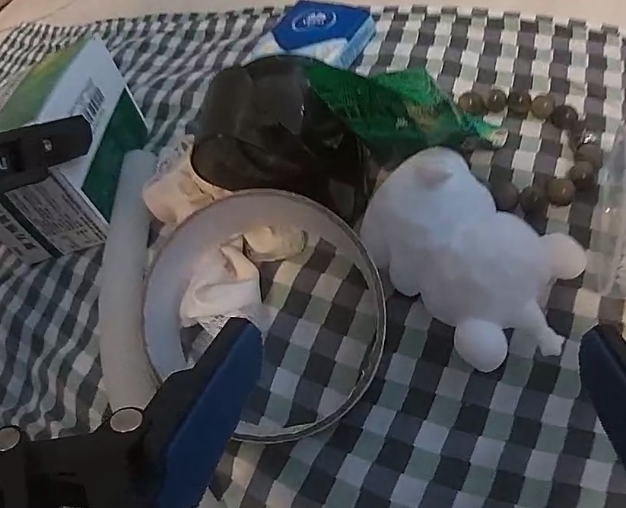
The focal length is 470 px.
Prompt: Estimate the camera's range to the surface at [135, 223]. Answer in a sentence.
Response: In camera coordinates, the surface at [135, 223] has a depth of 224 mm.

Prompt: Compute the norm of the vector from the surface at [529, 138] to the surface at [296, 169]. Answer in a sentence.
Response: The distance of the surface at [529, 138] from the surface at [296, 169] is about 103 mm.

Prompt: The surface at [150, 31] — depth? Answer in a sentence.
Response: From the viewpoint of this photo, the surface at [150, 31] is 342 mm away.

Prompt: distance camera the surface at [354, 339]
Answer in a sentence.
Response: The surface at [354, 339] has a depth from the camera of 168 mm.

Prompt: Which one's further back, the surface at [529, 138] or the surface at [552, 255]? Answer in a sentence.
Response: Ranking the surface at [529, 138] and the surface at [552, 255] by depth, the farther comes out as the surface at [529, 138].

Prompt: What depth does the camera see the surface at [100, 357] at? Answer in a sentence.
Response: The z-distance from the camera to the surface at [100, 357] is 196 mm.

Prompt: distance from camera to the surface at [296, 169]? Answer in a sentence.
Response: The surface at [296, 169] sits 177 mm from the camera.

